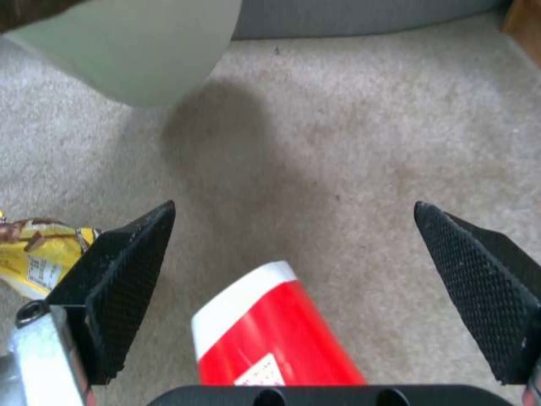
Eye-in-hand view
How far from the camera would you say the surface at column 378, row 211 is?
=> Approximately 0.345 meters
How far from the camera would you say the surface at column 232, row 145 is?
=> Approximately 0.387 meters
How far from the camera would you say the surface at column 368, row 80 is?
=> Approximately 0.461 meters
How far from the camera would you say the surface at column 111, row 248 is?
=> Approximately 0.088 meters
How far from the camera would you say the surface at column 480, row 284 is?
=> Approximately 0.084 meters
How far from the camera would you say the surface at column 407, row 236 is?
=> Approximately 0.330 meters
